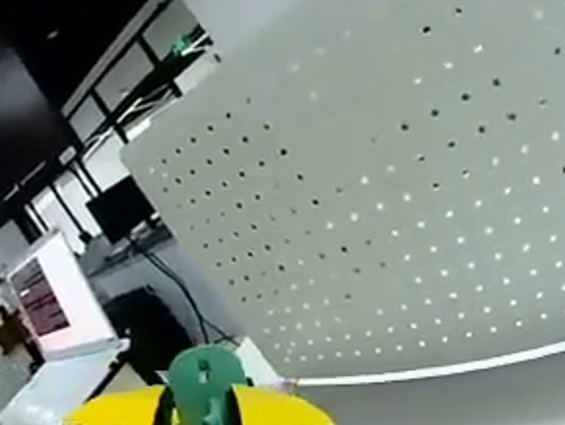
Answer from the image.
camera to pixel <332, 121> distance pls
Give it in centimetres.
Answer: 31.0 centimeters
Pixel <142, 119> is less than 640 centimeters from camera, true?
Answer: Yes
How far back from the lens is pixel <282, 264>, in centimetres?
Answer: 41.2 centimeters
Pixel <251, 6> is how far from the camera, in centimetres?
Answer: 257.8 centimeters
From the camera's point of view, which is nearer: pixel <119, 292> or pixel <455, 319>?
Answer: Pixel <455, 319>
